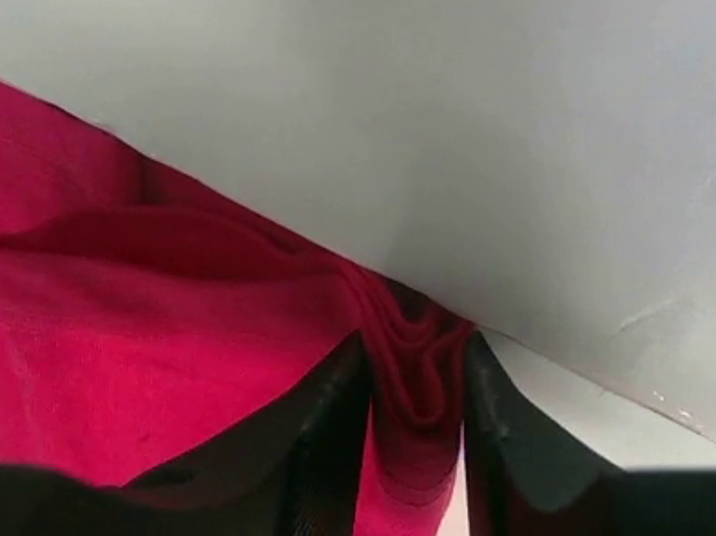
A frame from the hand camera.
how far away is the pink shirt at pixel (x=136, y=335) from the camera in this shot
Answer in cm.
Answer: 15.9 cm, roughly.
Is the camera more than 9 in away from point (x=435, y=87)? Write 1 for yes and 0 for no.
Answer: 0
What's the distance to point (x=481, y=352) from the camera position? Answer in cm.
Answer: Roughly 12.9 cm from the viewpoint.
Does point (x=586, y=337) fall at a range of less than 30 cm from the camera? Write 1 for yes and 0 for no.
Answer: 1
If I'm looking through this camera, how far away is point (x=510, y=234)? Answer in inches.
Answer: About 4.7 in from the camera.
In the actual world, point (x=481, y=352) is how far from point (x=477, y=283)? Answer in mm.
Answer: They're about 13 mm apart.
